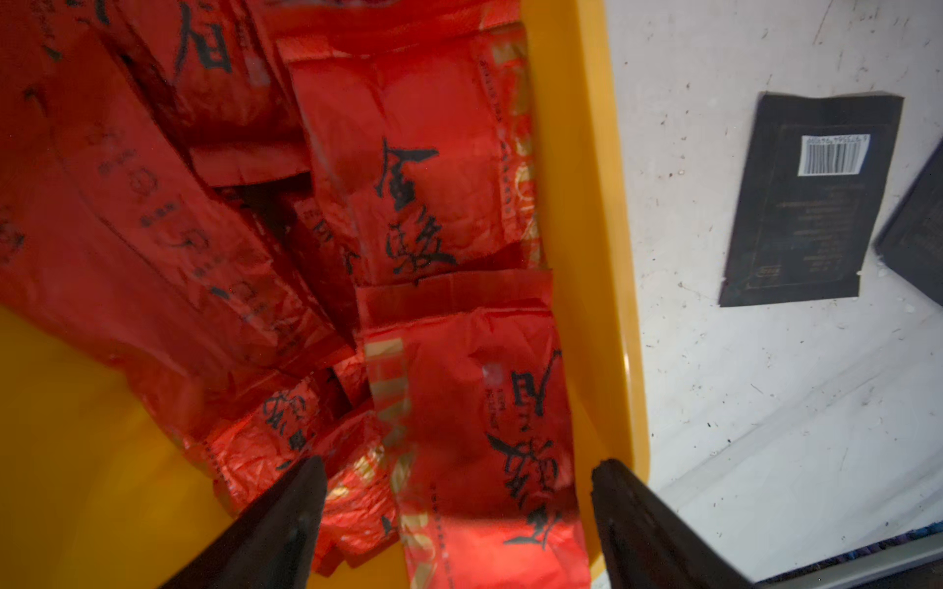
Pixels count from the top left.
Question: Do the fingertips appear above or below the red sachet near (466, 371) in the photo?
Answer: below

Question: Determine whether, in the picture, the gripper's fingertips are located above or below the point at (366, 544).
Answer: above

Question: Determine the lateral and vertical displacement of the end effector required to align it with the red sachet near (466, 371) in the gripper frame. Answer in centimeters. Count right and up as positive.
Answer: 0.1, 2.9

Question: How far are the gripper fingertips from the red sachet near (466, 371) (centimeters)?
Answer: 3.0

